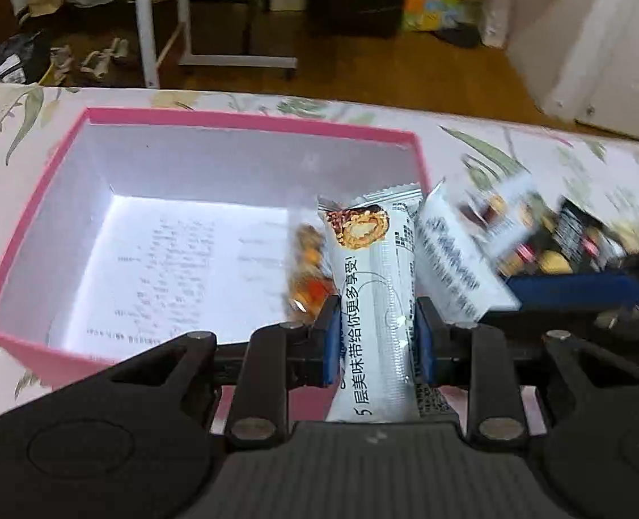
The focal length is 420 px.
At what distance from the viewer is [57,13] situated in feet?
4.04

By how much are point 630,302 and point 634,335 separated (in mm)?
43

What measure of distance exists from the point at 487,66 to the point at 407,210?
1591 mm

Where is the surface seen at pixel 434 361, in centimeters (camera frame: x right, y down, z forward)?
(2.8, 2.6, 10.2)

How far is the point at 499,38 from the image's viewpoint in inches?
59.47

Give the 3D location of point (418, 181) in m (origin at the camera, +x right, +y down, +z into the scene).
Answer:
(0.075, -0.059, 0.309)

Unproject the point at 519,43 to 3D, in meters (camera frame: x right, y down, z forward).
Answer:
(0.792, -0.860, 1.399)

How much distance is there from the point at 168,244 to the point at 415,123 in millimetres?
332

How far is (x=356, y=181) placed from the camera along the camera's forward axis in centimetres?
36.3

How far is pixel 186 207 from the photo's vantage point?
389 mm

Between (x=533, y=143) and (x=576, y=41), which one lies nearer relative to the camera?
(x=533, y=143)

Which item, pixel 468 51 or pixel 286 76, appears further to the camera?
pixel 468 51

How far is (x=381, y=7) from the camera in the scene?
52.80 inches

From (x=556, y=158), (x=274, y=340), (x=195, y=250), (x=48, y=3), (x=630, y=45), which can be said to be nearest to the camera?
(x=274, y=340)

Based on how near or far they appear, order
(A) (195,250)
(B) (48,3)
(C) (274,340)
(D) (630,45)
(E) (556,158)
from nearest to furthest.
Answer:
(C) (274,340) → (A) (195,250) → (E) (556,158) → (D) (630,45) → (B) (48,3)

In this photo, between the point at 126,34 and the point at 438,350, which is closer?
the point at 438,350

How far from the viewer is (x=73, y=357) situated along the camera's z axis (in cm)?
19.6

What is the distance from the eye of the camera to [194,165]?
0.35 m

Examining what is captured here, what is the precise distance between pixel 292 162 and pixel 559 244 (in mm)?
264

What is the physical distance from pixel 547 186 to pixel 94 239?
0.49m

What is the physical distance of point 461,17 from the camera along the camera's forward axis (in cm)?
154.3

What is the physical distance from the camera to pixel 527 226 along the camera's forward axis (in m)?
0.38

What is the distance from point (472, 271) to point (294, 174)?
232mm
